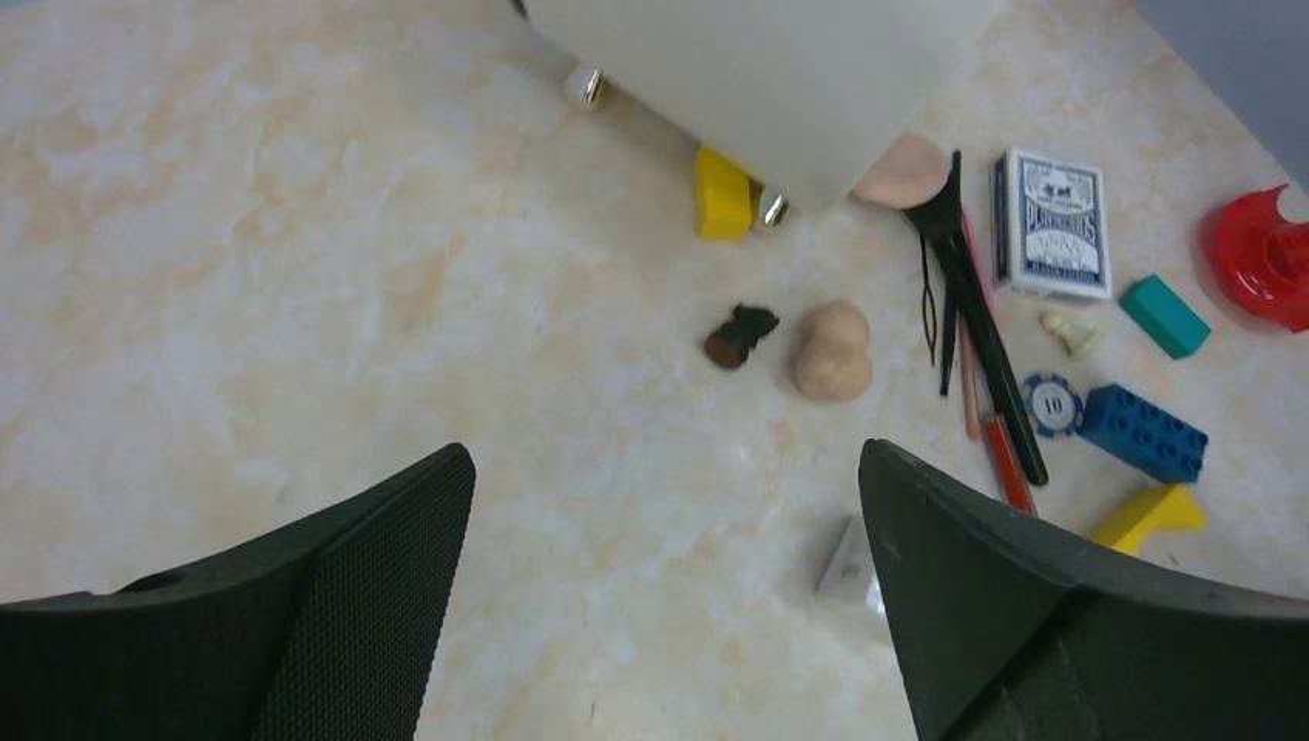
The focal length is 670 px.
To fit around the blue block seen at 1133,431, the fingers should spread 1.4 in.
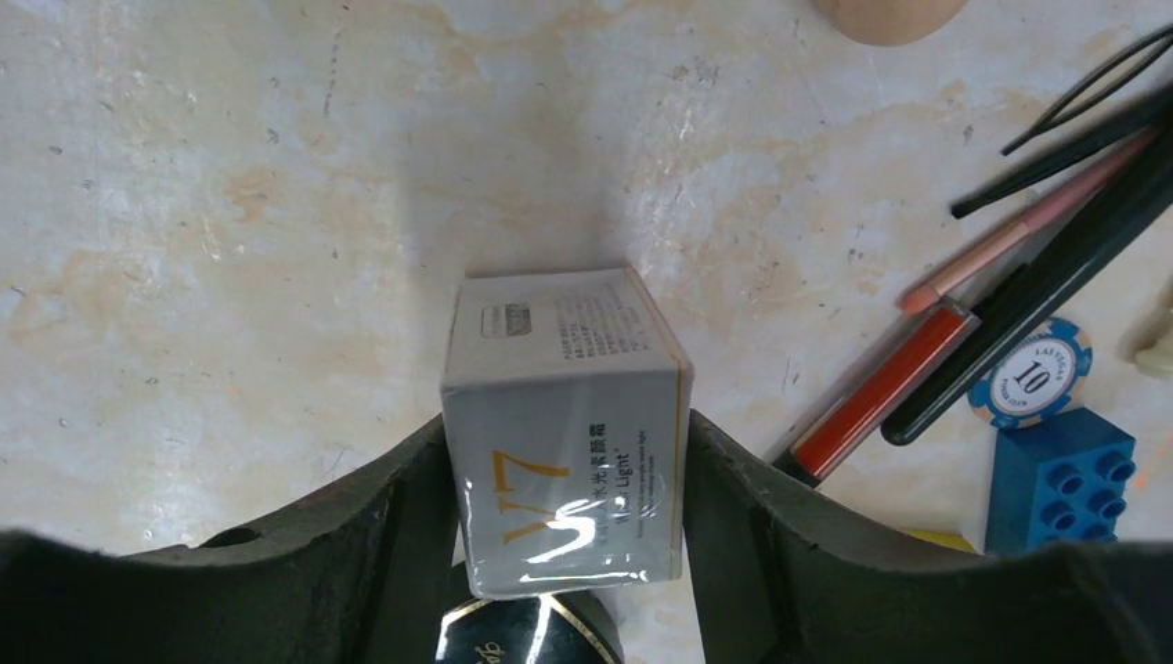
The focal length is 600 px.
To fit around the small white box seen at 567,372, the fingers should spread 1.8 in.
